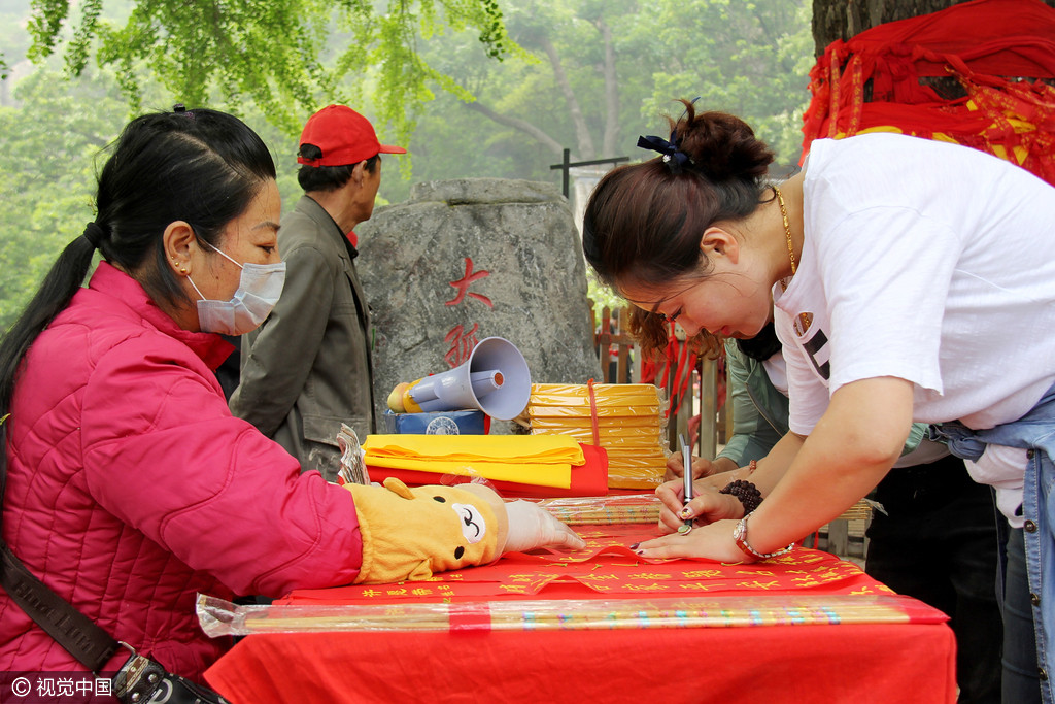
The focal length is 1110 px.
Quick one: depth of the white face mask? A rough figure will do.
approx. 136 centimetres
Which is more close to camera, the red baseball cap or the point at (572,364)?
the red baseball cap
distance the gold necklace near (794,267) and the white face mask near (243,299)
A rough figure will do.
approx. 68 centimetres
